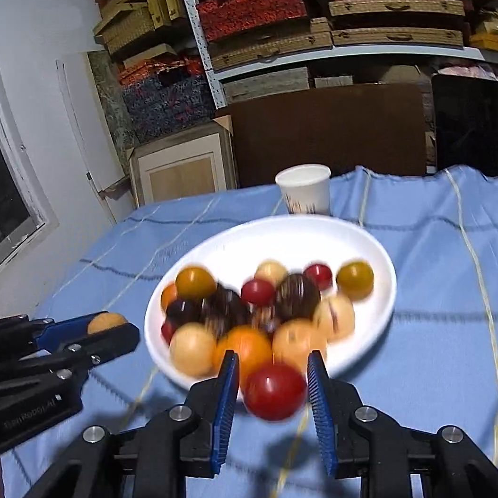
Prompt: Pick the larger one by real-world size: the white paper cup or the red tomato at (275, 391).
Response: the white paper cup

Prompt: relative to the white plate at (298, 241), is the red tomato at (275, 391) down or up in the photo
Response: down

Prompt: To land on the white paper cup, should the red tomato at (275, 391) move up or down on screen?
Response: up

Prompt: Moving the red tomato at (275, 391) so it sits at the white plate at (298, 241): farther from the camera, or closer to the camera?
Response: farther

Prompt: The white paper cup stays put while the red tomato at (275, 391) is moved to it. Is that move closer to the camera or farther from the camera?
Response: farther

